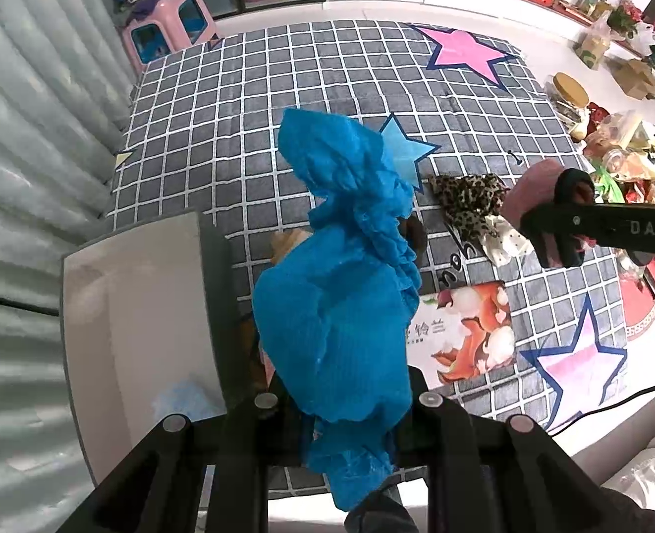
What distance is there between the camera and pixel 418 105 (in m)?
0.41

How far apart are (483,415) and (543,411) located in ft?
0.31

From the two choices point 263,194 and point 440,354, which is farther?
point 263,194

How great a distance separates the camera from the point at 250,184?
0.38m

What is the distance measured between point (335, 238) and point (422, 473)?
0.33 metres

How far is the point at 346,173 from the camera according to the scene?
3.28 inches

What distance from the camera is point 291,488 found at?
28.0cm

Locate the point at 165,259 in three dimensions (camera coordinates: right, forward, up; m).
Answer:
(-0.203, 0.345, 0.009)

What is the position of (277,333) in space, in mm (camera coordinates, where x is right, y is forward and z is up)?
(-13, 76, -17)

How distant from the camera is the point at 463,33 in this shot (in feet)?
1.49

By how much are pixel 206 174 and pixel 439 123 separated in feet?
1.13

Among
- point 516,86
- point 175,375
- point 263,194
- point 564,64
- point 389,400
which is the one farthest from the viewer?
point 564,64

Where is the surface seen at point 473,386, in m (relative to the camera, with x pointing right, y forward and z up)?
(0.171, 0.312, -0.142)

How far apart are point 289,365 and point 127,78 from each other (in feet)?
5.18

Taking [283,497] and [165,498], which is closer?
[165,498]

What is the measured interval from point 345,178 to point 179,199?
36.7 cm

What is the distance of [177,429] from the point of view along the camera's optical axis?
66mm

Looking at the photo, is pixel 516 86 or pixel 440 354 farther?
pixel 516 86

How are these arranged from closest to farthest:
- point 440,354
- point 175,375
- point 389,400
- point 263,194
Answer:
1. point 389,400
2. point 440,354
3. point 175,375
4. point 263,194

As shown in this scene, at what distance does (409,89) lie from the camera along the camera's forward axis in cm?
42.0

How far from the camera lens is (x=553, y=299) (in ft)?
1.10

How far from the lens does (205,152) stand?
39.3 centimetres

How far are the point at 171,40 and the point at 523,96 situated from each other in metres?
1.29
